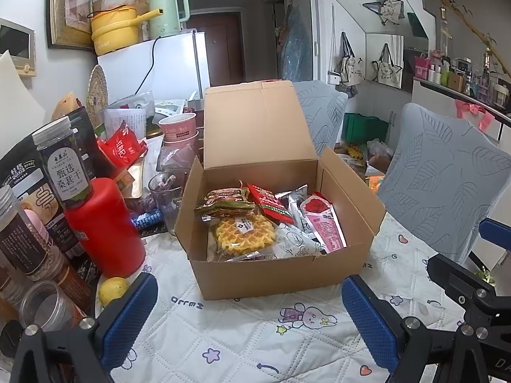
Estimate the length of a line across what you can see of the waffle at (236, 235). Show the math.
Physical size ~ 8.2 cm
Endpoints: (216, 239), (274, 229)
Size in pixels = sqrt((274 - 216)**2 + (239 - 229)**2) = 59 px
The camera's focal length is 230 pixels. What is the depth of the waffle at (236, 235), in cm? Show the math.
Depth = focal length * physical size / size in pixels = 230 * 8.2 / 59 = 32.0 cm
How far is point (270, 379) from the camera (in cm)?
20.3
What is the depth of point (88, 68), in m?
0.712
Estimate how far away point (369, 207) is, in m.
0.276
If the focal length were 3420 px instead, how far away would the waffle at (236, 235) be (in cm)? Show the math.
Depth = focal length * physical size / size in pixels = 3420 * 8.2 / 59 = 475.3 cm
